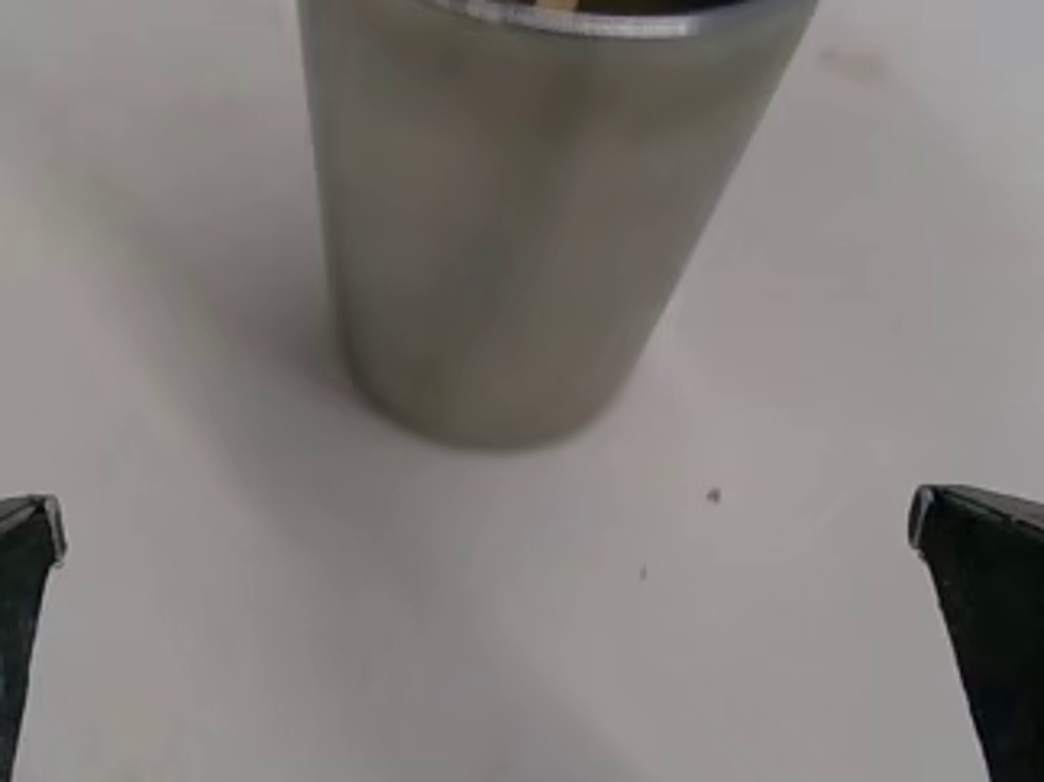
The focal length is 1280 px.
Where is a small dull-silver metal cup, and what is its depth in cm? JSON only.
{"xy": [525, 163], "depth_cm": 15.3}
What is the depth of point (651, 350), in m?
0.220
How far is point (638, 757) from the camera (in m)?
0.179
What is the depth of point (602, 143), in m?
0.149
